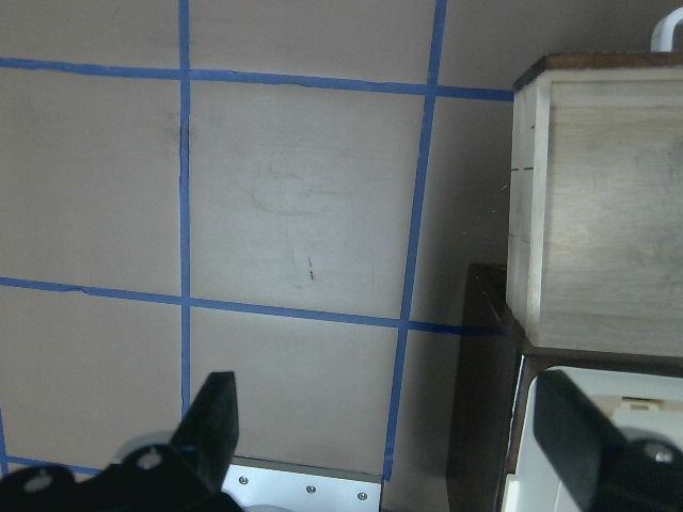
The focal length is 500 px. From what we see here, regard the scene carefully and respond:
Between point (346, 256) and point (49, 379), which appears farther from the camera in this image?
point (49, 379)

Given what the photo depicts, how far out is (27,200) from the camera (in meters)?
0.53

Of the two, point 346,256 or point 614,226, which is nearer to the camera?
point 614,226

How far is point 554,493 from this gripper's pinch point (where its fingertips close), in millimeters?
223

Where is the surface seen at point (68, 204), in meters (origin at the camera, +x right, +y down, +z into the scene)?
(-0.299, -0.053, 0.530)

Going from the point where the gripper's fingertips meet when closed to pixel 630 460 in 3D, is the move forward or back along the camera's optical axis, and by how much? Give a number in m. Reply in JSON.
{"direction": "back", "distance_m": 0.062}

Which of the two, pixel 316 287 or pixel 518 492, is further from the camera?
pixel 316 287

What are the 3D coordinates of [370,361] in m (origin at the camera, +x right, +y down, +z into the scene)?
(0.022, 0.115, 0.540)

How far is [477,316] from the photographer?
17.19 inches

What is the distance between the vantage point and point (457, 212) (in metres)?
0.49

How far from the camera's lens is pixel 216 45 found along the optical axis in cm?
47.7

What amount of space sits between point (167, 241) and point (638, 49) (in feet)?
1.61

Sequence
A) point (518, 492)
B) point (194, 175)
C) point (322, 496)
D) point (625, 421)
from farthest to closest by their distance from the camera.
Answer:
point (322, 496) > point (194, 175) > point (518, 492) > point (625, 421)

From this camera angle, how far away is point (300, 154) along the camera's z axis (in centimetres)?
49.4

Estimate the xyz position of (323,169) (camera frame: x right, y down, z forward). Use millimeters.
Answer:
(-26, -85, 496)

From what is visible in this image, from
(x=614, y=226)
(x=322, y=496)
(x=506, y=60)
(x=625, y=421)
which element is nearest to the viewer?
(x=625, y=421)

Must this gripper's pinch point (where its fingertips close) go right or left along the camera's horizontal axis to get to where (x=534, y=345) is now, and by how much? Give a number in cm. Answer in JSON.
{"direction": "right", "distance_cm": 10.7}

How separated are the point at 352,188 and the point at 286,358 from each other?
201mm

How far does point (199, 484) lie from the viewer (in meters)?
0.09

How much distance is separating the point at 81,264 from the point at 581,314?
1.634 ft

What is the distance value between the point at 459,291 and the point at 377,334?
0.320 feet

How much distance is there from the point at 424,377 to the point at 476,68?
0.32 m

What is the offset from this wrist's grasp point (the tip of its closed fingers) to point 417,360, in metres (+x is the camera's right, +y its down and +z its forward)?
(0.061, 0.075, 0.375)

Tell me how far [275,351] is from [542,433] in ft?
1.43

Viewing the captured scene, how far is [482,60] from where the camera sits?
0.46 m

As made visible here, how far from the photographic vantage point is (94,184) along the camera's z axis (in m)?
0.52

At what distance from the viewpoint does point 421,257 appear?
19.96 inches
